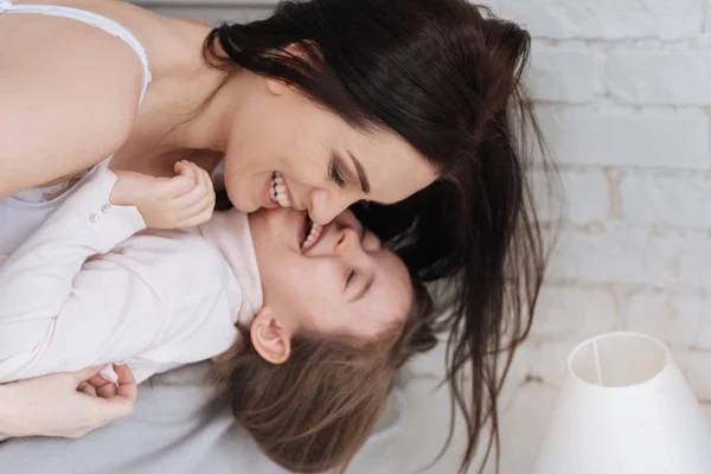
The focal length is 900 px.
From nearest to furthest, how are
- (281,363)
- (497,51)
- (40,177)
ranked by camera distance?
1. (40,177)
2. (497,51)
3. (281,363)

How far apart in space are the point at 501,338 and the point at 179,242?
0.68m

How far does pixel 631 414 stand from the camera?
1268mm

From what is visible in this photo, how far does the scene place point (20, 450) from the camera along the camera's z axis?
1.28 m

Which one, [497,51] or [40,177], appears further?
[497,51]

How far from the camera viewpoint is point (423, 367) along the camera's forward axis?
1.86 meters

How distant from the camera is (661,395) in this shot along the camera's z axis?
128cm

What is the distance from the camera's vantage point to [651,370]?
4.60 feet

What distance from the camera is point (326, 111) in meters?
1.23

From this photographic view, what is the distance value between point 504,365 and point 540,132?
496 mm

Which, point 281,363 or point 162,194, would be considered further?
point 281,363

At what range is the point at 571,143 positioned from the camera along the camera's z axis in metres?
1.54

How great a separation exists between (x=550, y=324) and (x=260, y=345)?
57 centimetres

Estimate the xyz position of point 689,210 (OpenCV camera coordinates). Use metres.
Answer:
(0.57, -0.05, 1.54)

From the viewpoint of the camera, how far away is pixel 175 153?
147cm

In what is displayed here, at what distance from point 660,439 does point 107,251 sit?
32.6 inches

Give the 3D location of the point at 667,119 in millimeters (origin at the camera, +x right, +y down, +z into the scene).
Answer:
(512, -193, 1474)

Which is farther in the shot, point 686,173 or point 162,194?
point 686,173

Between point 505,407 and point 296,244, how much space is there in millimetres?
586

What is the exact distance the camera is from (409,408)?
184 cm

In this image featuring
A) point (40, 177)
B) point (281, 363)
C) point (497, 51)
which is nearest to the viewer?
point (40, 177)

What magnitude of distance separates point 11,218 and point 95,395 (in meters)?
0.29

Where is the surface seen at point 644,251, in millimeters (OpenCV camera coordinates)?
(512, 26, 1596)
